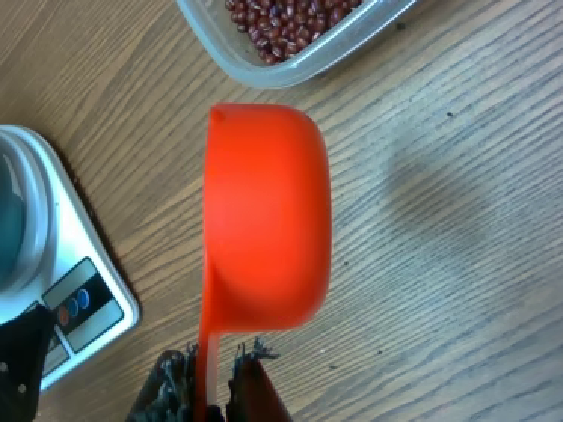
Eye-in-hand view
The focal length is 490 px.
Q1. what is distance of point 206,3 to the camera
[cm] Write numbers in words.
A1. twenty-six centimetres

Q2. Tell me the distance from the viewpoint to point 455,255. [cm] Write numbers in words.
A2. twenty-eight centimetres

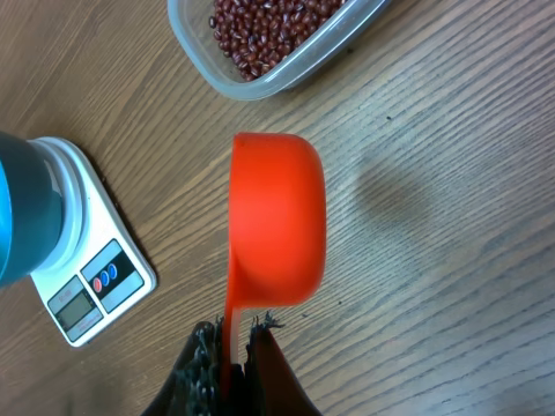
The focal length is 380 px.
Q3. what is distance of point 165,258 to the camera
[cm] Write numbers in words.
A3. thirty-six centimetres

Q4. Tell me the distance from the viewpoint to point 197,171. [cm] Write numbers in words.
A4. thirty-four centimetres

